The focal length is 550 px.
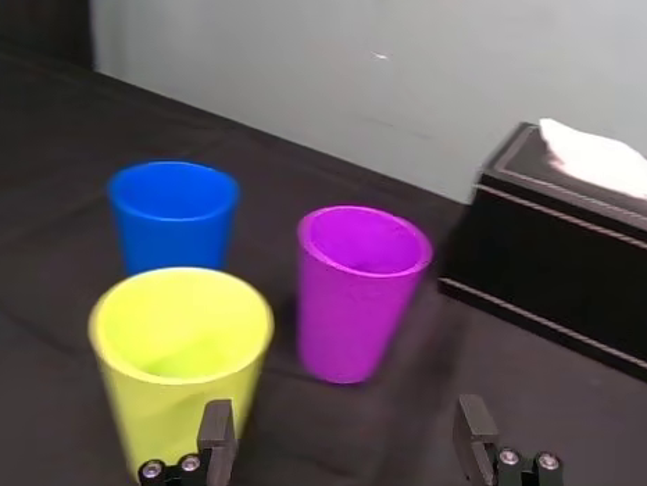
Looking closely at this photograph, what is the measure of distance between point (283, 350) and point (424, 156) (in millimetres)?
530

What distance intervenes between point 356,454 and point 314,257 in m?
0.097

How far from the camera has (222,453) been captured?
15.7cm

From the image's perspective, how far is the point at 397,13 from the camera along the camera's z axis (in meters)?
0.716

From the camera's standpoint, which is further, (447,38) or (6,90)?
(447,38)

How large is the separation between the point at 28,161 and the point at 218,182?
23.5 cm

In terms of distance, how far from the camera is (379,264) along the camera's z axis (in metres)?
0.308

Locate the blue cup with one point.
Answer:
(172, 215)

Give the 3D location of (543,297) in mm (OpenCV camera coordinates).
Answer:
(139, 35, 349)

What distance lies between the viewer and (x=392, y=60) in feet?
2.446

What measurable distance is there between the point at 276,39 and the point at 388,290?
0.660m

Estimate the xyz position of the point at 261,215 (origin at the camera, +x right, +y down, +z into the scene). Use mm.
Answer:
(-49, -21, 433)

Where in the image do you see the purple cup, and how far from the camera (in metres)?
(360, 288), 0.250 metres

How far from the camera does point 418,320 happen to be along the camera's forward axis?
35.6 centimetres

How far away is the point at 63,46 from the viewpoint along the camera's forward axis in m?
0.853

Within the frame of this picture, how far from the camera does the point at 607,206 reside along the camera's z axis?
0.317m

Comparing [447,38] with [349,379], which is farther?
[447,38]

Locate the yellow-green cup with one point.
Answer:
(181, 356)

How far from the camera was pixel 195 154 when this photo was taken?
1.658 feet

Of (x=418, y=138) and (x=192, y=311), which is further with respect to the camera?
(x=418, y=138)
